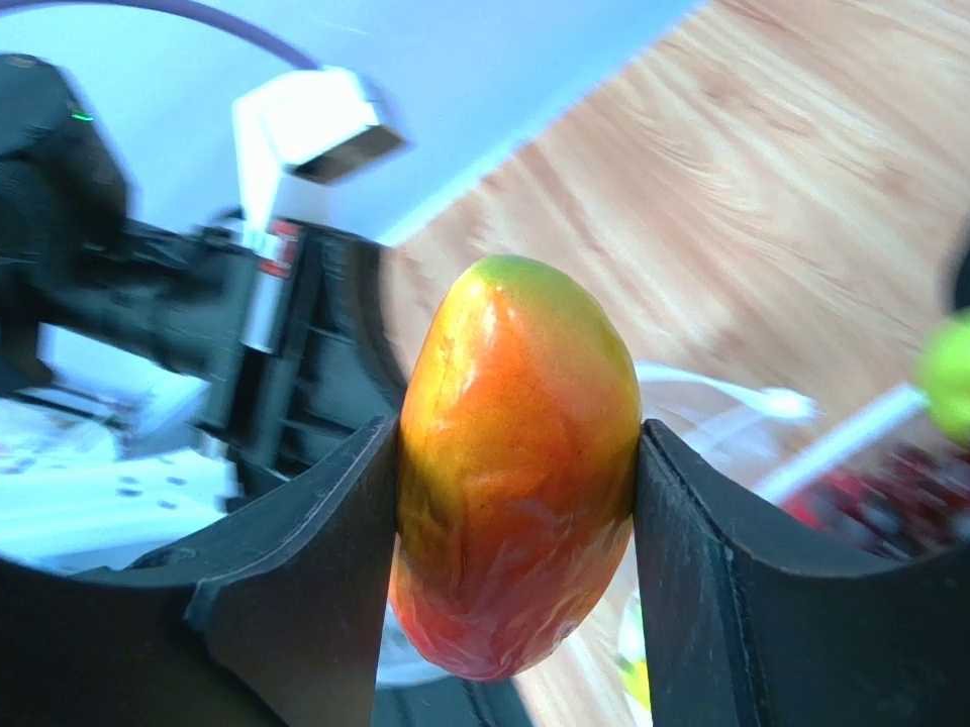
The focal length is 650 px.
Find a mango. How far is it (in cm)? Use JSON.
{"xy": [521, 405], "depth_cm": 11.9}
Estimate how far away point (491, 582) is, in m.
0.129
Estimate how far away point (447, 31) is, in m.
0.645
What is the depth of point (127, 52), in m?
0.573
